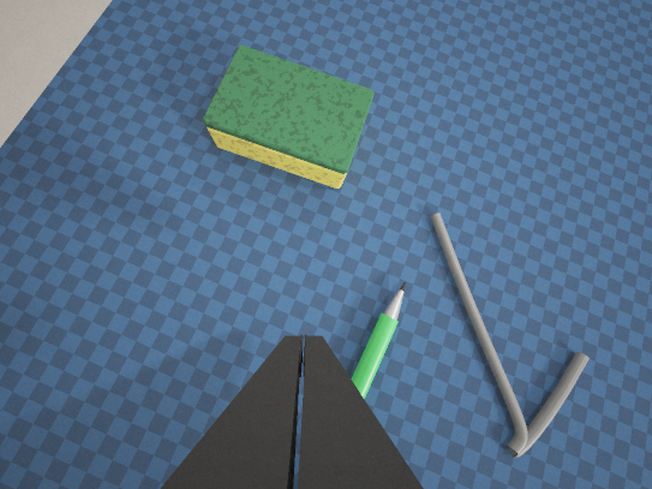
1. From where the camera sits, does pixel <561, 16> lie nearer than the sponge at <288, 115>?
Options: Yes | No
No
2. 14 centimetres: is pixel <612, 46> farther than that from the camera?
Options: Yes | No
Yes
